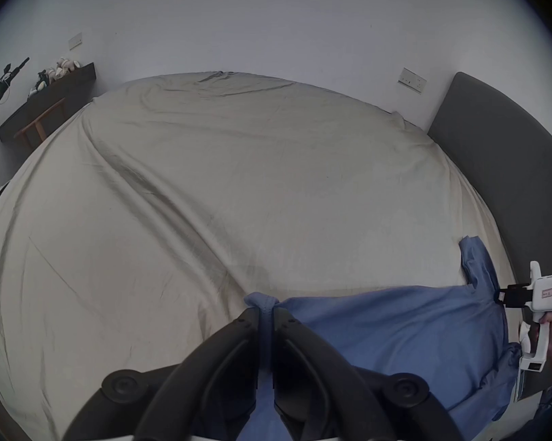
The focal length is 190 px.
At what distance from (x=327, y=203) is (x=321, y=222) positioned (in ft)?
0.149

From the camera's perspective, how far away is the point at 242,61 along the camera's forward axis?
2.602 ft

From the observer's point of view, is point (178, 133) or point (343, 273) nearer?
point (343, 273)

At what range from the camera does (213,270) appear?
213 millimetres

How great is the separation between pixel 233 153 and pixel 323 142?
23.3 centimetres

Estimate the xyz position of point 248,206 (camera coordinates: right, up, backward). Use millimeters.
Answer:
(-41, 21, -284)

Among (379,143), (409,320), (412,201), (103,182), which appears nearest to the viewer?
(409,320)

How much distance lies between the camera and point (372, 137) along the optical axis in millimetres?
556

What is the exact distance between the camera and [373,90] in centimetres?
85.1

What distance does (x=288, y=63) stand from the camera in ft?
2.619

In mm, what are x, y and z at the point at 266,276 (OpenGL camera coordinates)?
(-11, -67, -222)

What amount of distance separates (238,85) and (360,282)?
2.768 feet

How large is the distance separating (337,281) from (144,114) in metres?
0.679

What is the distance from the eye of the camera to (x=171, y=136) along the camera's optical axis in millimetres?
378

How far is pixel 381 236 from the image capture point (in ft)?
0.963

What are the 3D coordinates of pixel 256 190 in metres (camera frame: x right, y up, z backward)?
(-0.031, 0.048, -0.307)

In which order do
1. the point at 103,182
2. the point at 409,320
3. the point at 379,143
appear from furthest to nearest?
the point at 379,143 > the point at 103,182 > the point at 409,320

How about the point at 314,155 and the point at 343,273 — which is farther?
the point at 314,155

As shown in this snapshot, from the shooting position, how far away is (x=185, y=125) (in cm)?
41.9

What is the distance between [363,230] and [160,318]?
310 mm

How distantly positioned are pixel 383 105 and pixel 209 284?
4.131ft

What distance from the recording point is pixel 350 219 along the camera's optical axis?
30.4 centimetres

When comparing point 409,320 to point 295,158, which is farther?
point 295,158
